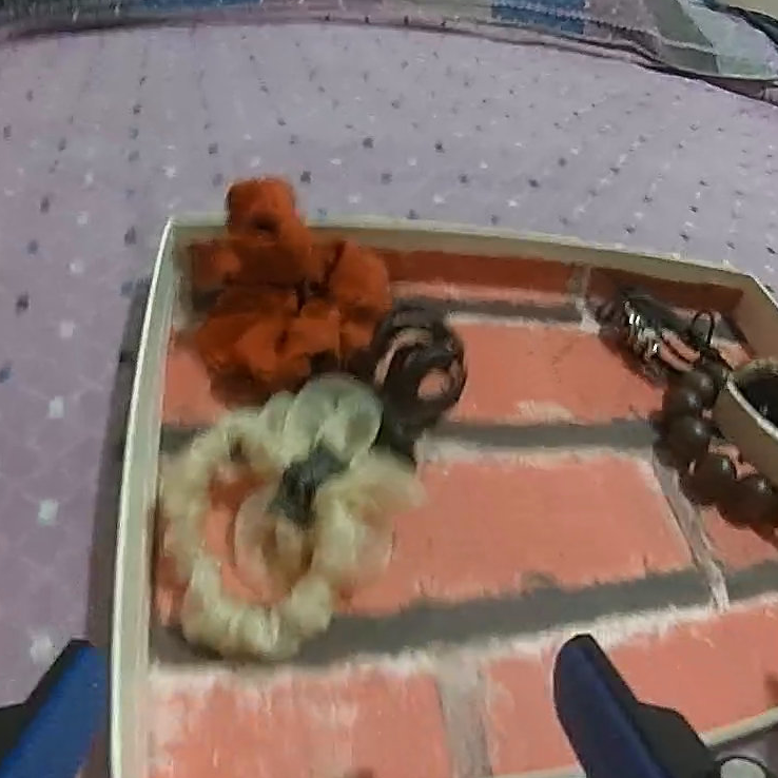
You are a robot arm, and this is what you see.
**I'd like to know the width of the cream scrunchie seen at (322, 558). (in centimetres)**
Approximately 7.7 cm

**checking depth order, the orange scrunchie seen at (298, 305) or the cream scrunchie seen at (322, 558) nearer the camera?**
The cream scrunchie

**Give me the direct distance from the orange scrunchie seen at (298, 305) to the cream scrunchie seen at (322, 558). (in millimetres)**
Approximately 103 mm

